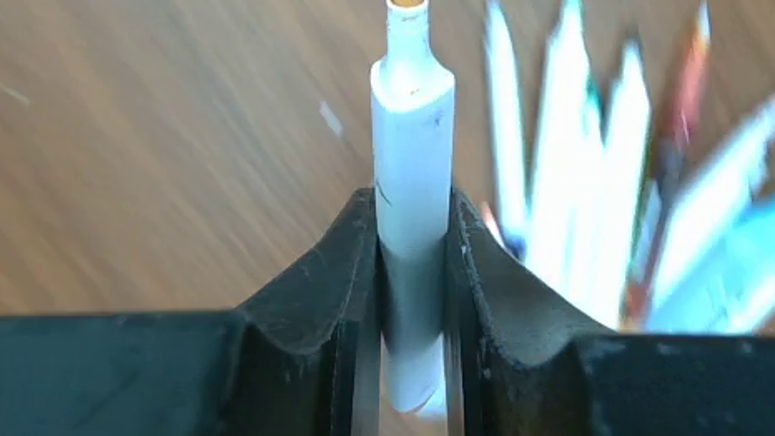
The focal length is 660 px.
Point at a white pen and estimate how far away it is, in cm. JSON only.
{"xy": [411, 85], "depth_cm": 9.2}
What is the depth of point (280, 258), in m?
0.24
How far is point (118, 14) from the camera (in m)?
0.22
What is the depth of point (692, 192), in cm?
23.2
